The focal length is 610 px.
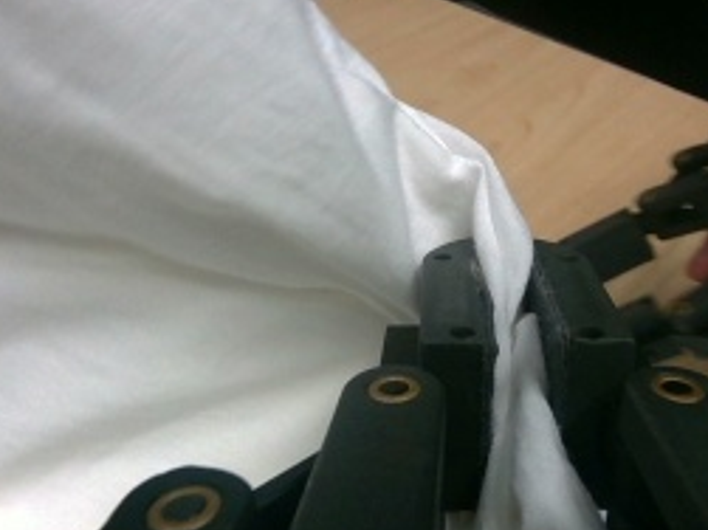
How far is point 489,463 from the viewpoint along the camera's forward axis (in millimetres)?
81

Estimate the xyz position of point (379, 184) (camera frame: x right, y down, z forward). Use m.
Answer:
(0.006, -0.016, 0.126)

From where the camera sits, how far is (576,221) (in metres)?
0.312

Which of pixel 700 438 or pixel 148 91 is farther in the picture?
pixel 148 91

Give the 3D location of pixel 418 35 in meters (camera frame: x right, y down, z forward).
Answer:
(0.051, -0.178, 0.473)

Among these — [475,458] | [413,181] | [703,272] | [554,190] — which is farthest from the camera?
[554,190]

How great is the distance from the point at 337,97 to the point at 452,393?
77mm

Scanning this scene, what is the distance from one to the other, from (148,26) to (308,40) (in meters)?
0.033

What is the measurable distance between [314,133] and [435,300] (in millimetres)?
58

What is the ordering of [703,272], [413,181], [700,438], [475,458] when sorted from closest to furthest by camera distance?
[700,438], [475,458], [413,181], [703,272]

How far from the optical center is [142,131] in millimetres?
137

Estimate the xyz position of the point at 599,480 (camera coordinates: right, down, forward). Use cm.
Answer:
(3.3, 2.9, 7.8)

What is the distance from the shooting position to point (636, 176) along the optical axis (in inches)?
13.15

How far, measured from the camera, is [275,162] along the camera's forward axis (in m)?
0.134

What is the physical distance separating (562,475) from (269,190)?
3.37 inches

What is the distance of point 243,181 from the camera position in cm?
13.6

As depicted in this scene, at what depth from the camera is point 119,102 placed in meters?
0.136

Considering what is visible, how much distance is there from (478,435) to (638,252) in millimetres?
172

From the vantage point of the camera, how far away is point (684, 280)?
0.890ft

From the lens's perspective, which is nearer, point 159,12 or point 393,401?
point 393,401

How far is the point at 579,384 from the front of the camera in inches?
2.96

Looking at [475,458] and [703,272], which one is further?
[703,272]
